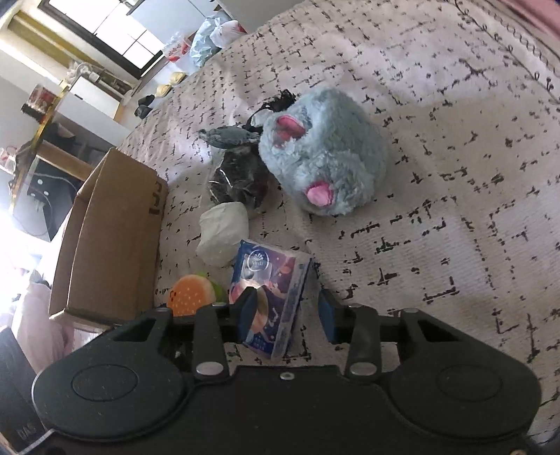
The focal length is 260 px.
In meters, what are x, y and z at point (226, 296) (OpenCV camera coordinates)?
(-0.047, 0.051, 0.195)

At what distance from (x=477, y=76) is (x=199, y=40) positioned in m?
1.573

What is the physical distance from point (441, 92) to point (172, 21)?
2.583 metres

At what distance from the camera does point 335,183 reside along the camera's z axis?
0.446ft

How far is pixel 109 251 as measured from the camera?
214 mm

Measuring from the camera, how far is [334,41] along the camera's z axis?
255 mm

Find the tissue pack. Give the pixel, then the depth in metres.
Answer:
(271, 280), 0.139 metres

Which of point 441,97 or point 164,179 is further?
point 164,179

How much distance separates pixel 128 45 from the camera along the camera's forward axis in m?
1.971

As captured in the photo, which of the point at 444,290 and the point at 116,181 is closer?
the point at 444,290

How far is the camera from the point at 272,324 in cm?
13.4

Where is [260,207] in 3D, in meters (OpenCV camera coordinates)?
(-0.023, -0.020, 0.219)

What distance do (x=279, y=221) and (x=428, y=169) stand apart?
11.8 cm

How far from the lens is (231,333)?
8.8cm

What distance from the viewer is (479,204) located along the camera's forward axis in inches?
5.20

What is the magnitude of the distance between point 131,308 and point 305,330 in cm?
17.7

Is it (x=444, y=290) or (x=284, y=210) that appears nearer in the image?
(x=444, y=290)

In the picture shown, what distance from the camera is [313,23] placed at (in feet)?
0.934
